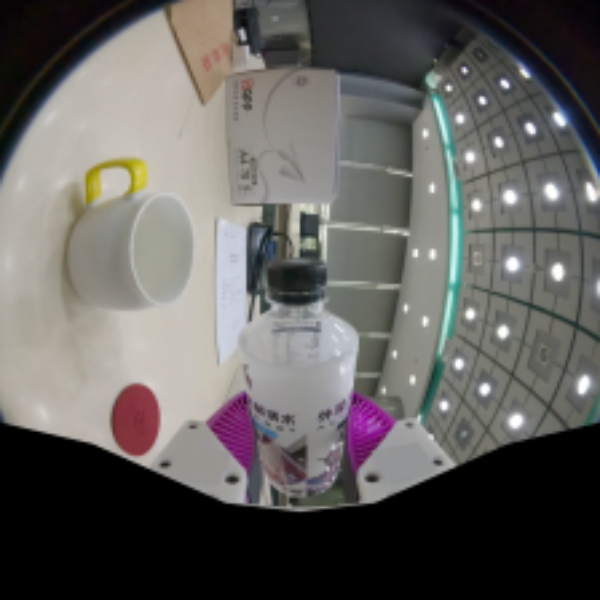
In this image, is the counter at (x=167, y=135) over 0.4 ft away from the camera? Yes.
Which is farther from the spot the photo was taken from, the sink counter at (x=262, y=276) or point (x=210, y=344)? No sink counter visible.
